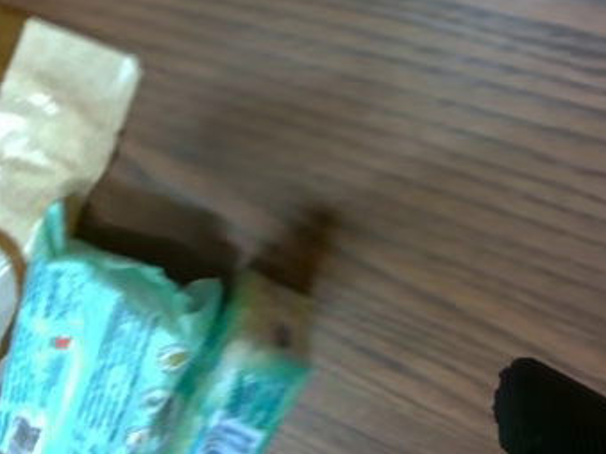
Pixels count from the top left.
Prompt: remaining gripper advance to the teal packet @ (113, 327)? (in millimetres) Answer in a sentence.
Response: Along where the gripper points, the separation between its tips and the teal packet @ (113, 327) is 93 millimetres.

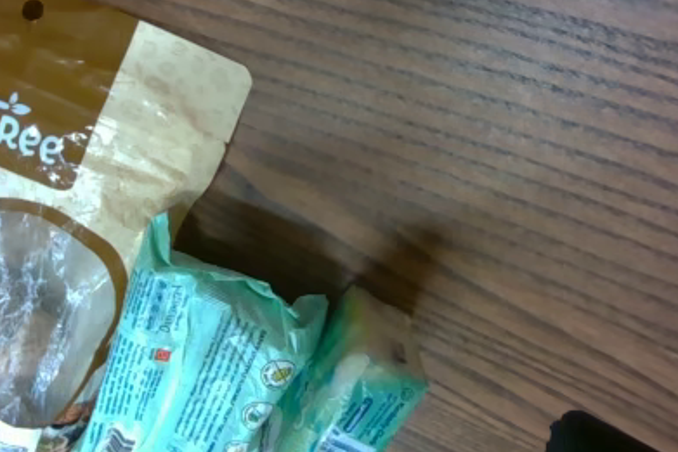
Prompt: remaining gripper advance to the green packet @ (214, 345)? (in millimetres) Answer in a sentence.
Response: Along where the gripper points, the separation between its tips and the green packet @ (214, 345) is 93 millimetres.

